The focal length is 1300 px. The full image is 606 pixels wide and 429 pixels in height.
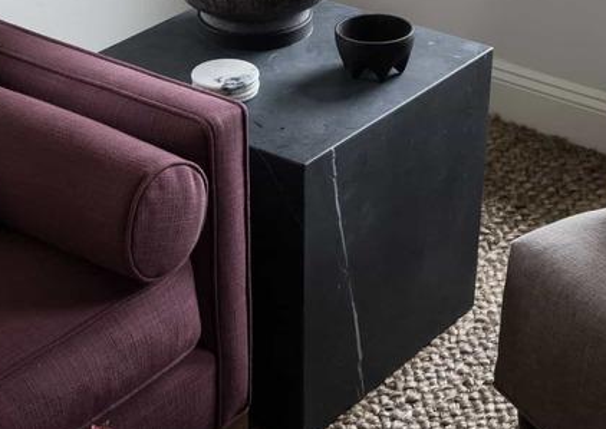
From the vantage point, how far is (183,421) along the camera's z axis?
1.77m

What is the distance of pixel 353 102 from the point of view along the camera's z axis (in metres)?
1.96

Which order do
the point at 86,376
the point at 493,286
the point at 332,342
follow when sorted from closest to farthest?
the point at 86,376 → the point at 332,342 → the point at 493,286

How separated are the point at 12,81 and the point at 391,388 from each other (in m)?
0.82

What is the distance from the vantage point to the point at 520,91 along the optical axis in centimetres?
298

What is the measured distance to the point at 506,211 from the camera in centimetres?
266

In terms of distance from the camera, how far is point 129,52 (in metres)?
2.12

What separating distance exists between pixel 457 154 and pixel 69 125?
723mm

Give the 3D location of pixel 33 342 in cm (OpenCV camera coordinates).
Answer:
(-32, 15, 155)

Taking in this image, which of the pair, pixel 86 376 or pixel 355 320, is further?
pixel 355 320

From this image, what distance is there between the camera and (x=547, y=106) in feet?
9.68

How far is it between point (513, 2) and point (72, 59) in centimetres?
139

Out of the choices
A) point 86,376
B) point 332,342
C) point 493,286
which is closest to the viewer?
point 86,376

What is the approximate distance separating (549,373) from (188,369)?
19.2 inches

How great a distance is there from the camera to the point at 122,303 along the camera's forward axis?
1.63m

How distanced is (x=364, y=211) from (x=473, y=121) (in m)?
0.29

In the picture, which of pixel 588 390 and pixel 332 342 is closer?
pixel 588 390

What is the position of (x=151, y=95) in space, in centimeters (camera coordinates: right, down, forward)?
(-20, -16, 171)

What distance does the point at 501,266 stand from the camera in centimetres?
248

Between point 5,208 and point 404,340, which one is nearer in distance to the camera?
point 5,208

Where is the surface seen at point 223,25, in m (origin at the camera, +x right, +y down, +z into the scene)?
(-0.13, -0.31, 2.12)

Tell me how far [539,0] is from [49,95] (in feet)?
4.71

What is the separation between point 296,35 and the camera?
7.04 feet
